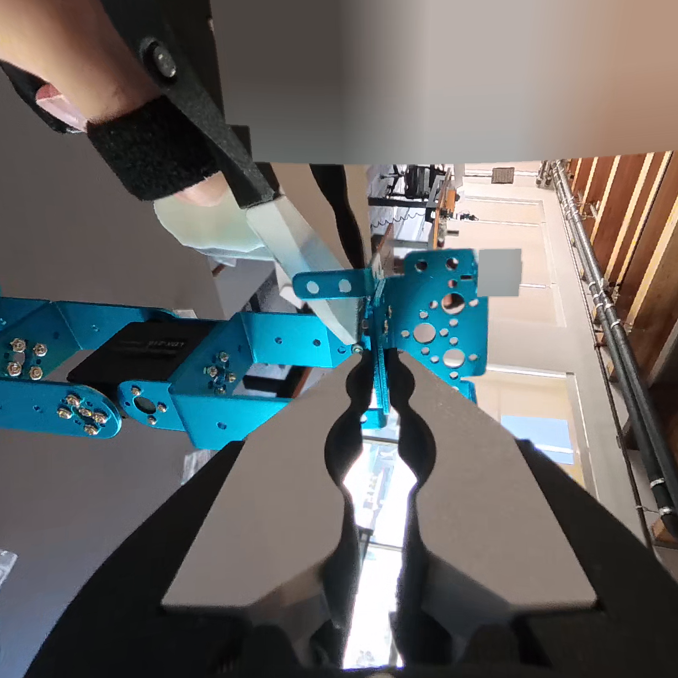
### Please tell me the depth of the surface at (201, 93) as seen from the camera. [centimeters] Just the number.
11.6

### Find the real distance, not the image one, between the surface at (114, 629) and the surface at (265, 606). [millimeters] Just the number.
20

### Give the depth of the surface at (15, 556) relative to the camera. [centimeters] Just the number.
36.4

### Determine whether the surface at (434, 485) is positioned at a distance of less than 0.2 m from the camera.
Yes

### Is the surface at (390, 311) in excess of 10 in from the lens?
No

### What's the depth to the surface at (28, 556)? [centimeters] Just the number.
37.6

